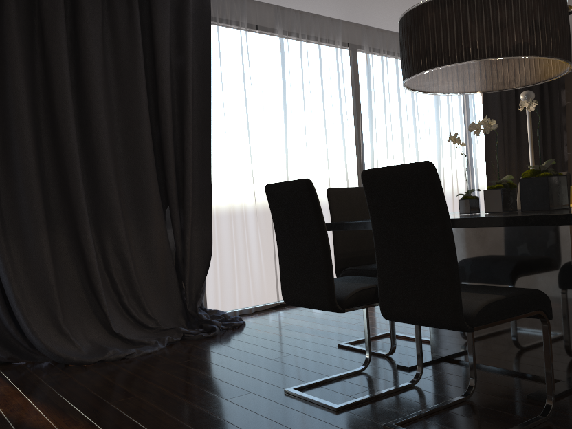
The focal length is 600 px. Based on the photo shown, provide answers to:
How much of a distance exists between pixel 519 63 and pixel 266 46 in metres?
3.17

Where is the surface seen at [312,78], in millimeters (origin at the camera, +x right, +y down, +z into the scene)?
(255, -1286, 5739)

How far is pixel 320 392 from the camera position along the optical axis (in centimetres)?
277

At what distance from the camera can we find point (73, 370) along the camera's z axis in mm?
3728

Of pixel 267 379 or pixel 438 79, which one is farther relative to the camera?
pixel 267 379

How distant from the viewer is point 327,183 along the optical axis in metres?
5.71

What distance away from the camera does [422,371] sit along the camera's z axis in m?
2.74

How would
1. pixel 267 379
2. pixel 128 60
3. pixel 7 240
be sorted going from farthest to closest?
pixel 128 60
pixel 7 240
pixel 267 379

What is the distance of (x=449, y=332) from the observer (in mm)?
3062

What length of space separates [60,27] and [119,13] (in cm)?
47

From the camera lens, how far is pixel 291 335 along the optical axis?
414 cm

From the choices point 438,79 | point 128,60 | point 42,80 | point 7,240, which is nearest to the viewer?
point 438,79

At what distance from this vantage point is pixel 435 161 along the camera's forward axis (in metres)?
6.75

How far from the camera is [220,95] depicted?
199 inches

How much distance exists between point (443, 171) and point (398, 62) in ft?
4.41

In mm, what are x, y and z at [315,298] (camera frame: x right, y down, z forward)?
(125, 357, 2574)

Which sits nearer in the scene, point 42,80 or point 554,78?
point 554,78

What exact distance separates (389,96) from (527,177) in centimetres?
391

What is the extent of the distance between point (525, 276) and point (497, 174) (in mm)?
4527

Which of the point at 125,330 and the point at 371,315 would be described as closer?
the point at 125,330

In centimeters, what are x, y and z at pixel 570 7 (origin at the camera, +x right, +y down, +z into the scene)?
(257, -188, 519)

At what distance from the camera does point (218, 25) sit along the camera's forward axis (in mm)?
5068

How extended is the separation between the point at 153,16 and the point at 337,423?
3.34 metres
